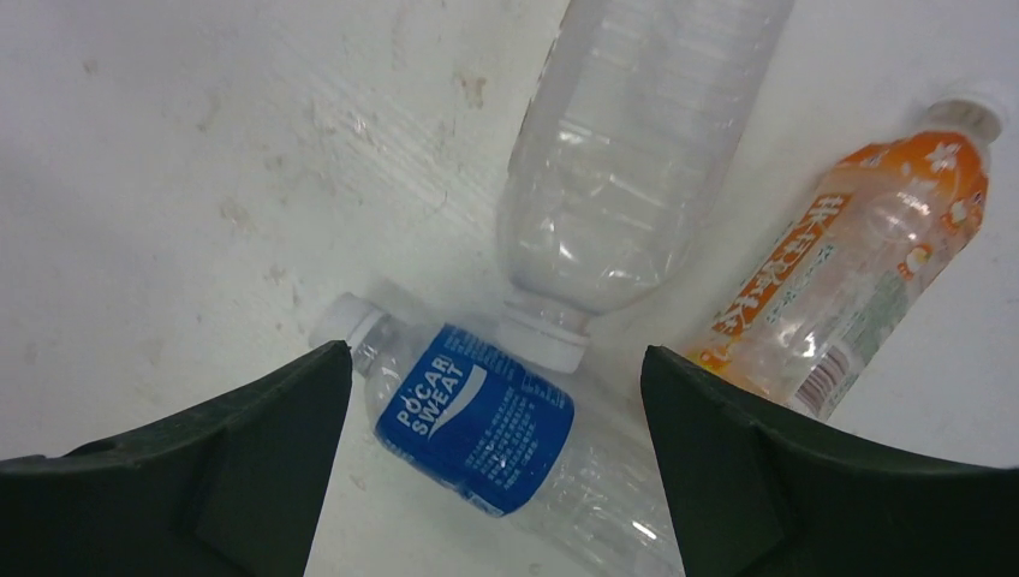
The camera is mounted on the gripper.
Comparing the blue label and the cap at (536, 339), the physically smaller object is the cap.
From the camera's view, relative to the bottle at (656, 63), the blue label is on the left.
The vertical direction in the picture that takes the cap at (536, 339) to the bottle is up.
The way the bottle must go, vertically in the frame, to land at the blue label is down.
